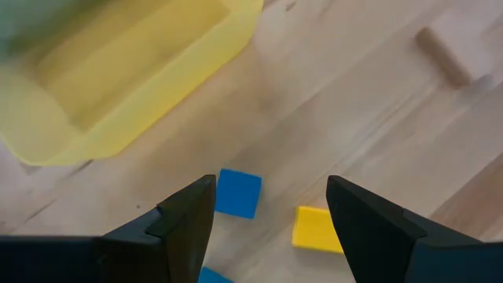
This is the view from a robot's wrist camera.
end effector approach offset of the blue cube near (x=238, y=192):
2.5 inches
offset from gripper axis to the blue cube near (x=238, y=192):
left by 0.8 inches, down by 1.6 inches
